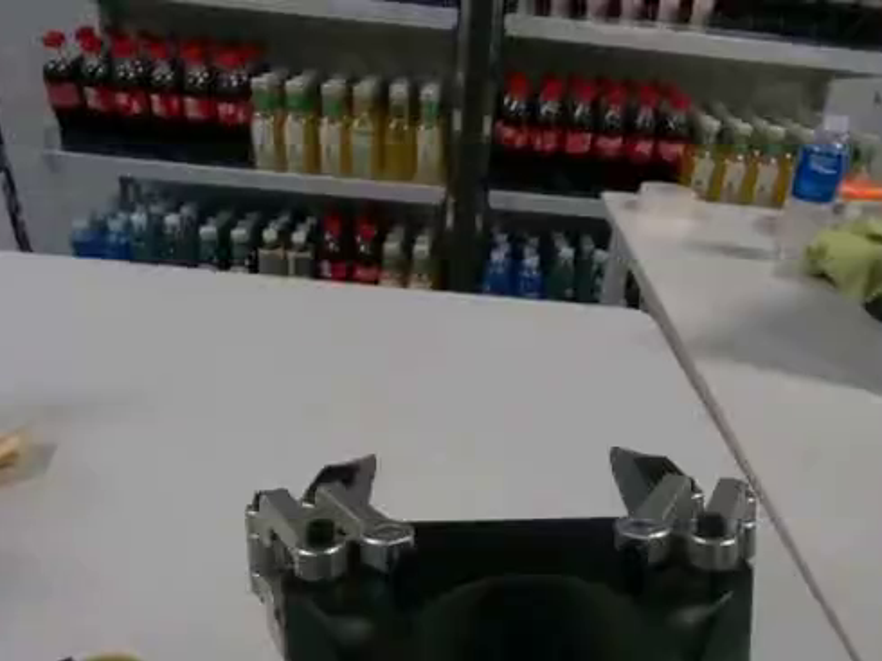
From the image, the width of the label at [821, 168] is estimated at 5.6 cm.
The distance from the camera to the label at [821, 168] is 81.1 cm.
